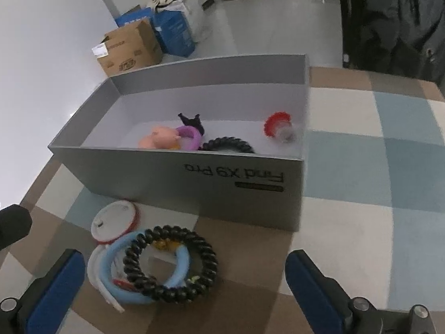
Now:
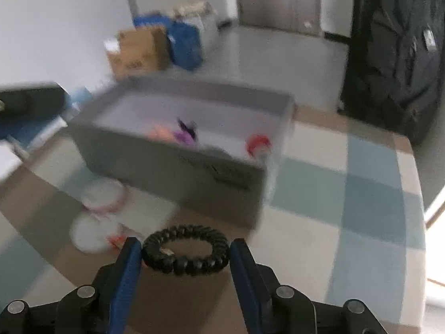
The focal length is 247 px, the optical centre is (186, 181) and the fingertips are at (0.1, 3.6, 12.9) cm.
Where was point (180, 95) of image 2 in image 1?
[178, 85]
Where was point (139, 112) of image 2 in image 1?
[134, 116]
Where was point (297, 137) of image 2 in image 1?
[318, 105]
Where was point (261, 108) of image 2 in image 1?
[273, 79]
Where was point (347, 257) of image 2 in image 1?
[404, 243]
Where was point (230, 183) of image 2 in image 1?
[259, 185]
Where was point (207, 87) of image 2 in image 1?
[206, 67]
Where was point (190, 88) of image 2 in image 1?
[187, 73]
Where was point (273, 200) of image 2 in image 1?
[308, 188]
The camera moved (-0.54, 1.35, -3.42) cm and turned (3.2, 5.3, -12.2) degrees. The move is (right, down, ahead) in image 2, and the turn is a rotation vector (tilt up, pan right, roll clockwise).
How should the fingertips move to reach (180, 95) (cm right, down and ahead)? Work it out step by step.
In image 1: (178, 85)
Lens distortion: small
Without the rotation = (178, 85) rotated by (-3.2, -5.3, 12.2) degrees = (174, 98)
Shift in x = 174 - 180 = -6 px, too small to triangulate
Depth: about 24.2 cm
Right of the camera: about -0.6 cm
Down from the camera: about -8.8 cm
Offset = (right, down, depth) - fingertips = (-0.6, -8.8, 24.2) - (0.1, 3.6, 12.9) = (-0.7, -12.4, 11.3) cm
Would closing now pinch that exact spot? no
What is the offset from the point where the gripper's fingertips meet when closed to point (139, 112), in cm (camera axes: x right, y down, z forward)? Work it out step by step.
In image 1: (134, 116)
Lens distortion: too large to triangulate
Depth: about 28.4 cm
Right of the camera: about -5.7 cm
Down from the camera: about -8.3 cm
Offset = (right, down, depth) - fingertips = (-5.7, -8.3, 28.4) - (0.1, 3.6, 12.9) = (-5.8, -11.9, 15.5) cm
Would closing now pinch that exact spot? no
